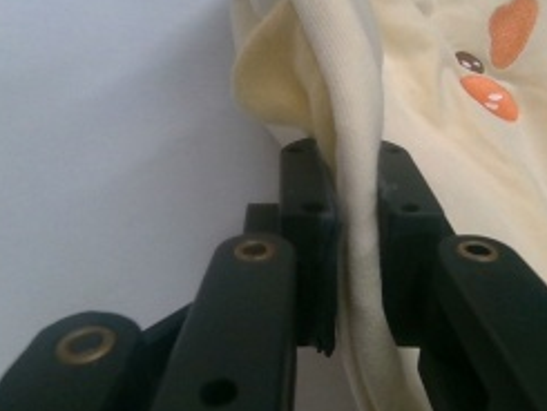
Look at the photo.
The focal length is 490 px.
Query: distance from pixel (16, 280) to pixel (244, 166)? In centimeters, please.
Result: 8 cm
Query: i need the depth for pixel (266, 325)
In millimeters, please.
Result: 64 mm
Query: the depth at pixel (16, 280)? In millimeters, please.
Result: 141 mm
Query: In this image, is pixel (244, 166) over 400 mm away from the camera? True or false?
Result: False
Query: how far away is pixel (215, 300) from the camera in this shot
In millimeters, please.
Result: 70 mm
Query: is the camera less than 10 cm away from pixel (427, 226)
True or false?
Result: True
